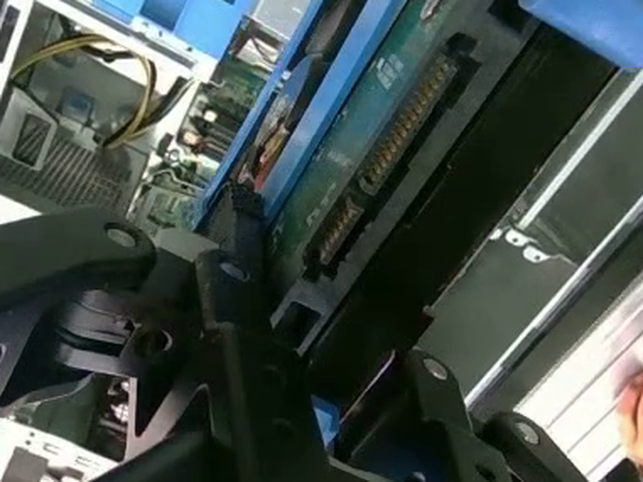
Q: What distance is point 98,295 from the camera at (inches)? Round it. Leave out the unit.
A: 4
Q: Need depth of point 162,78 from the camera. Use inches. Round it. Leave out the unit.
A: 19
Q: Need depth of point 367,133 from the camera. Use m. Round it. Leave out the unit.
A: 0.13
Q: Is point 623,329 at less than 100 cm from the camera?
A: Yes.
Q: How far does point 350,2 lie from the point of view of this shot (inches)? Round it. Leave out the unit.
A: 7
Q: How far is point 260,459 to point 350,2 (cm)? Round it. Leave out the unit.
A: 13
